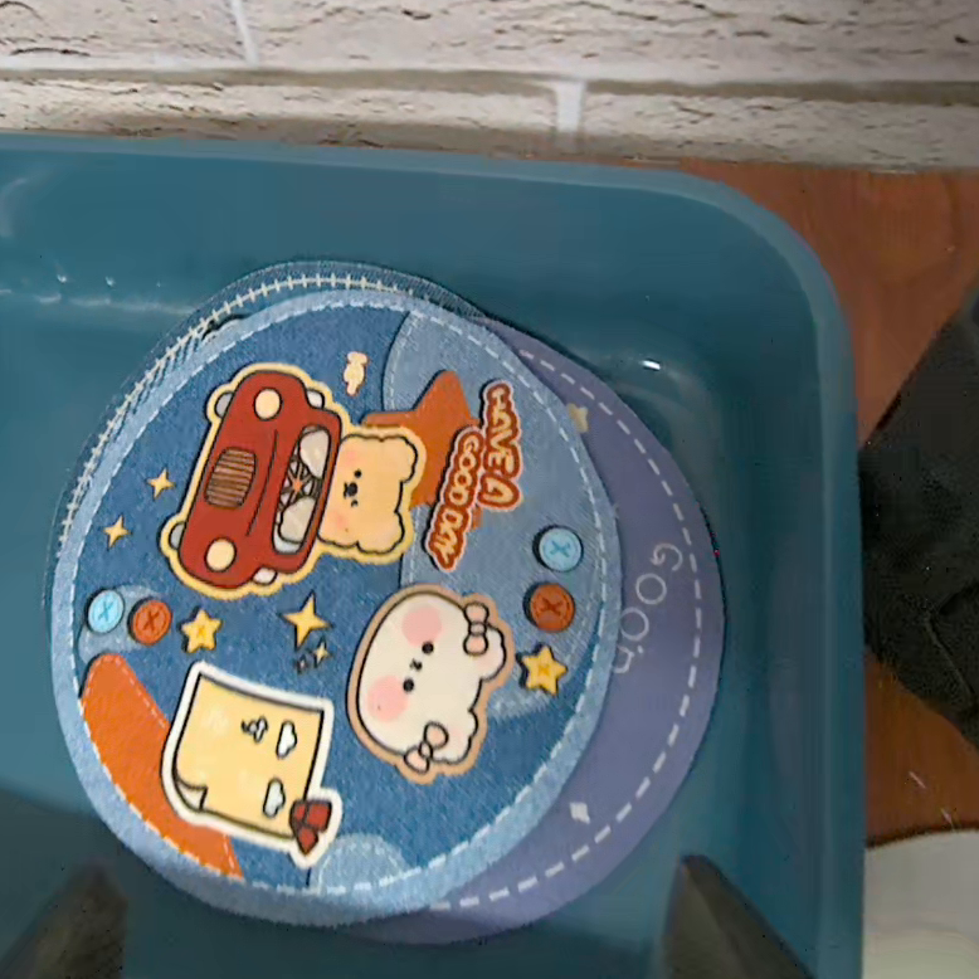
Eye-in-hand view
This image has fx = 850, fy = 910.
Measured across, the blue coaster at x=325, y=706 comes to 7.3 inches.
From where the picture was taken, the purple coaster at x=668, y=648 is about 9.5 inches away.
